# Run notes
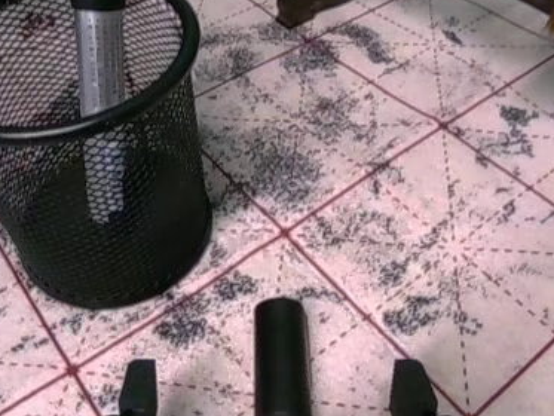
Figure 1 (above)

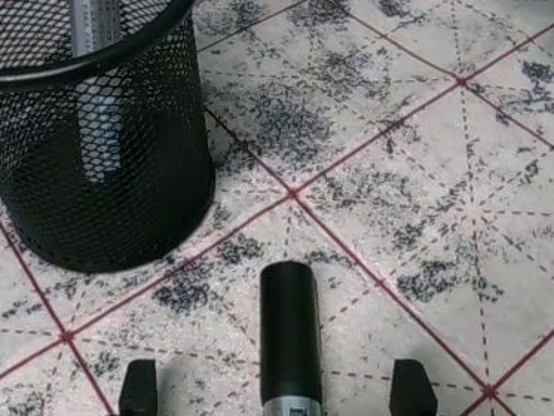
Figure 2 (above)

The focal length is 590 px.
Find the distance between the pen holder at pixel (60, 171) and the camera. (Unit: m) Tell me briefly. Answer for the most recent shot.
Depth: 0.170 m.
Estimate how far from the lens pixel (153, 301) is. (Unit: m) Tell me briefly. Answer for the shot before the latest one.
Its depth is about 0.231 m.
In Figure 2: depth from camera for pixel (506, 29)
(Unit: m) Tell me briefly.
It's about 0.298 m away.
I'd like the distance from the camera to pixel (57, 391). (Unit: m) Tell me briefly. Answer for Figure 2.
0.188 m, roughly.
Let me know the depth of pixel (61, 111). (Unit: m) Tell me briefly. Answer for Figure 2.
Around 0.151 m.
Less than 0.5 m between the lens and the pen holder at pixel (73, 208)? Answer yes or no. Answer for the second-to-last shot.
yes
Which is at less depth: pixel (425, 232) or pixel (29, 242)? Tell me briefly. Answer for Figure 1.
Should be pixel (29, 242).
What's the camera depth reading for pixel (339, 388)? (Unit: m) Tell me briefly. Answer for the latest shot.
It's about 0.191 m away.
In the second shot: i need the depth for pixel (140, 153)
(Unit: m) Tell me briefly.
I'd say 0.178 m.
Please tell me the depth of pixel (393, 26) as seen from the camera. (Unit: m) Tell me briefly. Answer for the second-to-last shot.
About 0.348 m from the camera.
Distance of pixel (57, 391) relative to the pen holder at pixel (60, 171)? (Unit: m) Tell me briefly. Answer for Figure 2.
It comes to 0.073 m.
